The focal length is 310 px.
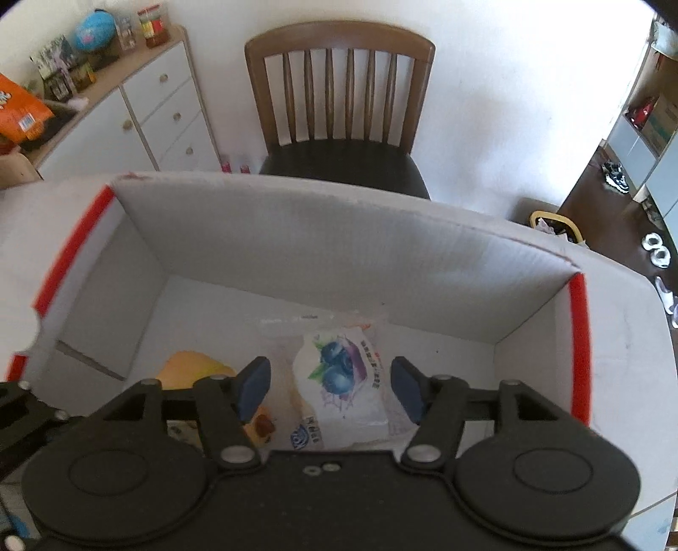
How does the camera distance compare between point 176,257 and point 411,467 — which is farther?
point 176,257

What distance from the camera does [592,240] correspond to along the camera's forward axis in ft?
4.04

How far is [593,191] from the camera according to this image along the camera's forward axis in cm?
142.7

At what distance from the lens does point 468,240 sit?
13.1 centimetres

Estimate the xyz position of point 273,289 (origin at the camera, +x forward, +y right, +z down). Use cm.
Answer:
(22.0, -4.1, 0.0)

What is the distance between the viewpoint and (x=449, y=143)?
84.5 centimetres

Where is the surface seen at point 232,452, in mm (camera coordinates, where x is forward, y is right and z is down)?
(57, -21, 34)

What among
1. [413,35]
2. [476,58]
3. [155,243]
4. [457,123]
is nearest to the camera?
[155,243]

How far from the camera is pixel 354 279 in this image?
18.3cm

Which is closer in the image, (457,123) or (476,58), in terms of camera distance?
(476,58)

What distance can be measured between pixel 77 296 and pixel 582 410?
26.5 cm

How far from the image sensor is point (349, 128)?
804 millimetres

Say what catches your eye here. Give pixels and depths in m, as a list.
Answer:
- chair (339, 106): 0.755 m

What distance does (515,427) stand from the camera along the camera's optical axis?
2.39 inches

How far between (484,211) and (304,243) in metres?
1.09

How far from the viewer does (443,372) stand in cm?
20.5

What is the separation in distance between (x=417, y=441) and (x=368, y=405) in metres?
0.09

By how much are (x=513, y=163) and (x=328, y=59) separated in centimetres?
65.0
